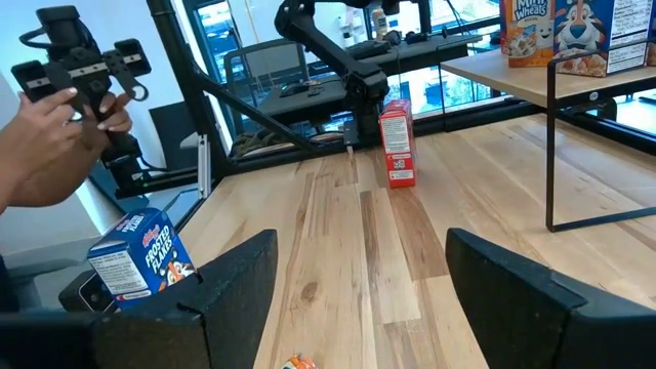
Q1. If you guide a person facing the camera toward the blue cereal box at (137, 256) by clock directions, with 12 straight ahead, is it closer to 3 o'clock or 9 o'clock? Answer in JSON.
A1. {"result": "3 o'clock"}

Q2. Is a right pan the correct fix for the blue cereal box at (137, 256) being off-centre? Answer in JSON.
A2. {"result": "no"}

